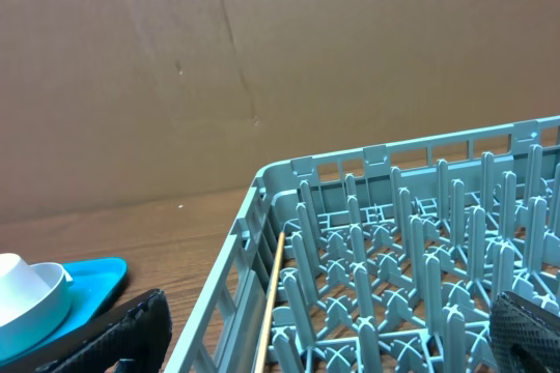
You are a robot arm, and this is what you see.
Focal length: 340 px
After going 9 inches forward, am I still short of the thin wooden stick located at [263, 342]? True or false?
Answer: False
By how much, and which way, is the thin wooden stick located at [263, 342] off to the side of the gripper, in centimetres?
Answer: Left 5.6 centimetres
